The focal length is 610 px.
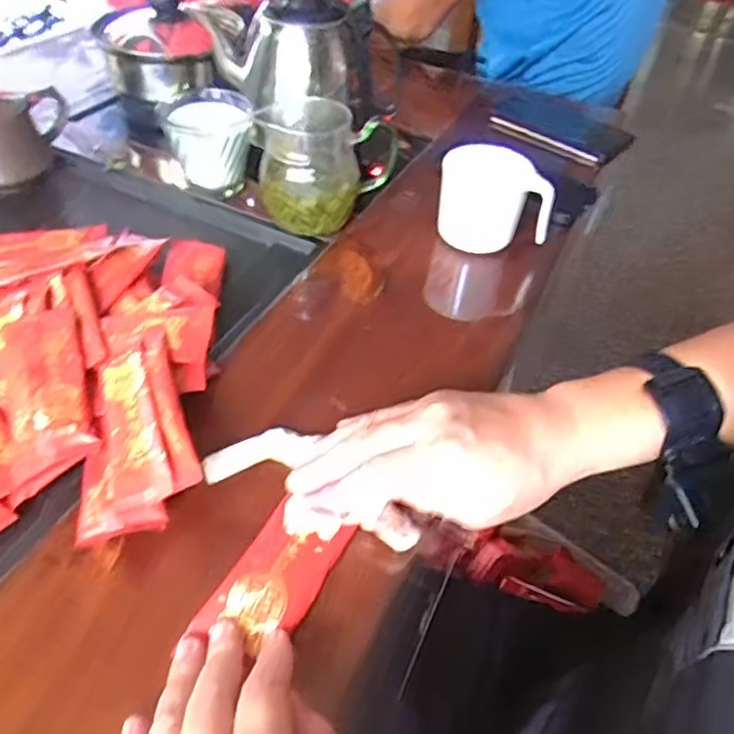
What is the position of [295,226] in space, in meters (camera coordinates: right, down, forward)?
(-0.065, -0.127, 0.554)

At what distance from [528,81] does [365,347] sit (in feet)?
2.32

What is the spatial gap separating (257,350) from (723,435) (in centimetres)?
31.2

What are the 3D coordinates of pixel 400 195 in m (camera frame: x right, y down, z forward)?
(0.035, -0.177, 0.631)

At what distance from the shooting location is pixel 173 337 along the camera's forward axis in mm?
421

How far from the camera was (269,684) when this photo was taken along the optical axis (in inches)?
10.17

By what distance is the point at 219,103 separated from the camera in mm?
590

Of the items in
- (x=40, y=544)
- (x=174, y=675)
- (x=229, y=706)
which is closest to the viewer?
(x=229, y=706)

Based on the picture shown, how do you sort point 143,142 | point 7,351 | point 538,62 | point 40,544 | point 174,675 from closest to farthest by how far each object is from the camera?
point 174,675
point 40,544
point 7,351
point 143,142
point 538,62

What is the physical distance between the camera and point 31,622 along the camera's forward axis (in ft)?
0.98

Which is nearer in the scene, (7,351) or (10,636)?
(10,636)

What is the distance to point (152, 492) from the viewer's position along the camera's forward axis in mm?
341

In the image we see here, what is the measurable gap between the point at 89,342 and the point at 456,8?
88.2cm

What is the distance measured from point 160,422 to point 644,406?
0.28 m

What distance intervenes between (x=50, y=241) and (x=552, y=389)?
17.39 inches

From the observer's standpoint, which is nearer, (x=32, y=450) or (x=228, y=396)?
(x=32, y=450)

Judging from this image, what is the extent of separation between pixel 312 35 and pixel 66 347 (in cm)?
38.3

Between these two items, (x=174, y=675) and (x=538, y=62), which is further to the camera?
(x=538, y=62)

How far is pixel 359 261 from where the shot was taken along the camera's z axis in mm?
544

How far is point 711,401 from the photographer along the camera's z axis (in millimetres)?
341

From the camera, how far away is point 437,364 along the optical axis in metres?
0.46

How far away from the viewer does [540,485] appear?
34.0 cm

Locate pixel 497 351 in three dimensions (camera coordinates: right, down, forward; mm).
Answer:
(98, -11, 459)
